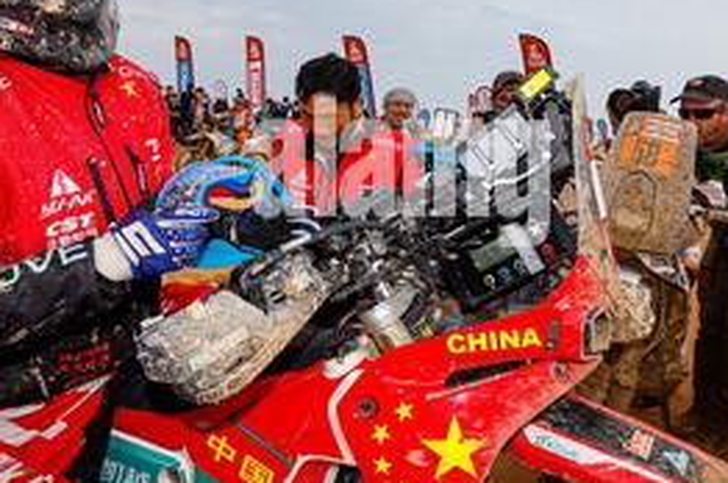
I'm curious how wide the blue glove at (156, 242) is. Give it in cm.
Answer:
9.6
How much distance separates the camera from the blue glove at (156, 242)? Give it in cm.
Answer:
103.2
